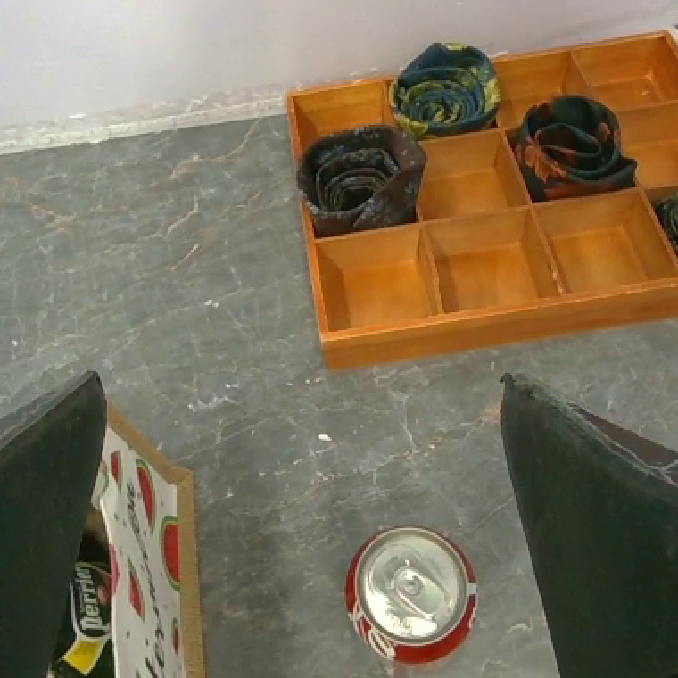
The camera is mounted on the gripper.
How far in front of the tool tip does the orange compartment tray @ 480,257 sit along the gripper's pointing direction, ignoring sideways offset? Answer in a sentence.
The gripper's remaining advance to be level with the orange compartment tray @ 480,257 is 30.7 cm.
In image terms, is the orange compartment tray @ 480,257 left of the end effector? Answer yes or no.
no
